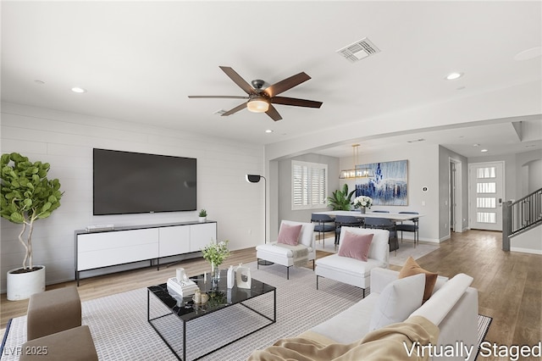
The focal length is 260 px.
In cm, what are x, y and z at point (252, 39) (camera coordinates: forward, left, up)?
(231, 16, 124)

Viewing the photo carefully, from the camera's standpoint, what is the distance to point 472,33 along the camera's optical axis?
86.7 inches

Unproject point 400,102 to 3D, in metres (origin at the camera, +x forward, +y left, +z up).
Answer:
(3.84, -1.91, 1.15)

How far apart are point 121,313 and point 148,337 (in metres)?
0.78

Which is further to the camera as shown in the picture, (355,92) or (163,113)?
(163,113)

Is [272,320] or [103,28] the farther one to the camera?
[272,320]

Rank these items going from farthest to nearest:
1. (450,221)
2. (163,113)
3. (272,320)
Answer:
(450,221)
(163,113)
(272,320)

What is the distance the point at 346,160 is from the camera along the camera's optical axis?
9719 mm

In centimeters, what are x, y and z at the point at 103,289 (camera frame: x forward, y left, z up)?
(393, 251, -163)

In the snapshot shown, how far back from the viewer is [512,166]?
8.83 metres

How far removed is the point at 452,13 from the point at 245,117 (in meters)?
3.24

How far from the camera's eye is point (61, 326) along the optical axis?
2.35 m

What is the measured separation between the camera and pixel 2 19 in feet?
6.68

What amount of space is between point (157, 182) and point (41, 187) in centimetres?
180

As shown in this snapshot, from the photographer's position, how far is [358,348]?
1245 mm

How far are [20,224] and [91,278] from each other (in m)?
1.31

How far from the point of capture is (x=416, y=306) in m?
1.71

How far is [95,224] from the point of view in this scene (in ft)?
14.8

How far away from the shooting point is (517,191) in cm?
873

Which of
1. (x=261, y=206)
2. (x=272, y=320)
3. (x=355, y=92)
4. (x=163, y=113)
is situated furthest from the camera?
(x=261, y=206)

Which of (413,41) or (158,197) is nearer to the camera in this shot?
(413,41)

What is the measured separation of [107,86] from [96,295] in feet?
9.41

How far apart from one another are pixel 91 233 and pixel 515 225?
1001cm
